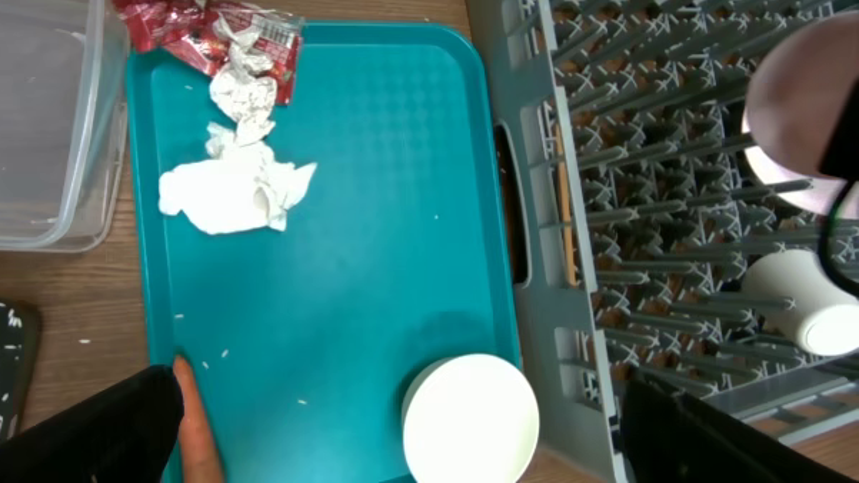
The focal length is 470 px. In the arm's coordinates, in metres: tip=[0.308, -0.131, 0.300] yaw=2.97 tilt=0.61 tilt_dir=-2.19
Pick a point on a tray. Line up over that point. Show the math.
Tray: at (336, 302)
Going straight down, the gripper lands at: (295, 297)
Gap right in the image ≈ 0.035 m
Gap up in the image ≈ -0.004 m
Image right, in the arm's axes = (cos(yaw), sin(yaw)) = (cos(2.97), sin(2.97)) = (-0.985, 0.171)
Image up, in the arm's axes = (-sin(yaw), cos(yaw)) = (-0.171, -0.985)
Move = gap right · image right + gap up · image up = 0.035 · (-0.985, 0.171) + (-0.004) · (-0.171, -0.985) = (-0.034, 0.010) m
New position = tip + move = (0.308, -0.131) + (-0.034, 0.010) = (0.274, -0.121) m
Distance to move = √((-0.034)² + 0.010²) = 0.035 m
Lined up before moving (within 0.02 m)? 0.035 ≥ 0.02, so no
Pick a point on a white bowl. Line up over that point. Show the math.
White bowl: at (469, 406)
Going straight down, the gripper lands at: (295, 297)
Gap right in the image ≈ 0.137 m
Gap up in the image ≈ -0.085 m
Image right, in the arm's axes = (cos(yaw), sin(yaw)) = (cos(2.97), sin(2.97)) = (-0.985, 0.171)
Image up, in the arm's axes = (-sin(yaw), cos(yaw)) = (-0.171, -0.985)
Move = gap right · image right + gap up · image up = 0.137 · (-0.985, 0.171) + (-0.085) · (-0.171, -0.985) = (-0.120, 0.107) m
New position = tip + move = (0.308, -0.131) + (-0.120, 0.107) = (0.188, -0.024) m
Distance to move = √((-0.120)² + 0.107²) = 0.161 m
Lined up before moving (within 0.02 m)? 0.161 ≥ 0.02, so no
